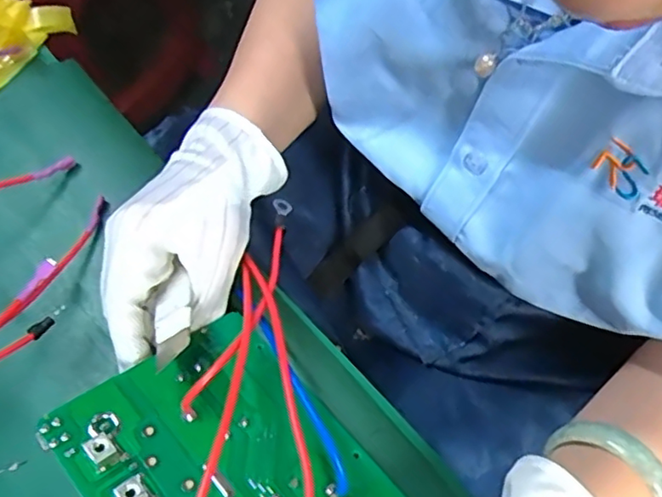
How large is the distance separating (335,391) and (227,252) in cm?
10.1

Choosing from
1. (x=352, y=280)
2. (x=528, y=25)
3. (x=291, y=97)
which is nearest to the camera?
(x=528, y=25)

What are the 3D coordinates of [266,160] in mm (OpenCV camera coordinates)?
(-38, -51, 351)

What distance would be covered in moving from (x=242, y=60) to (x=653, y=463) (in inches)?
13.16

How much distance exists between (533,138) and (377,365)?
9.71 inches

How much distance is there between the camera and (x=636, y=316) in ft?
1.020

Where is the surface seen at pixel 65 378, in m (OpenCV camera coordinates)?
(-0.159, 0.078, 0.353)

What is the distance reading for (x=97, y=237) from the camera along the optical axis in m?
0.376

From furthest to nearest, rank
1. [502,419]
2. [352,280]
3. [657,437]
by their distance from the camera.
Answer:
[352,280] → [502,419] → [657,437]

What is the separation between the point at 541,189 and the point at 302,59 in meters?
0.190

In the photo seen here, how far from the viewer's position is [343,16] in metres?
0.338

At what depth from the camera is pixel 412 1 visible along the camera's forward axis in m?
0.283

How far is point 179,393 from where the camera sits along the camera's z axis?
280 mm

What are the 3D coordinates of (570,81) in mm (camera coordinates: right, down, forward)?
(102, -71, 264)

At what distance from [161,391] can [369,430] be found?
0.118 metres

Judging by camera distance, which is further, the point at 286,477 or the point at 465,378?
the point at 465,378

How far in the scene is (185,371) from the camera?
0.286m

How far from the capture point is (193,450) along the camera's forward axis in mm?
262

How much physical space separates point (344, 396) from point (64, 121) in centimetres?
26.1

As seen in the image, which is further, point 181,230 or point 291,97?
point 291,97

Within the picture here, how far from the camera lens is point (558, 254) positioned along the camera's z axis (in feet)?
1.040

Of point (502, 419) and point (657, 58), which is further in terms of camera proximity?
point (502, 419)

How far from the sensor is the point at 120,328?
290 millimetres
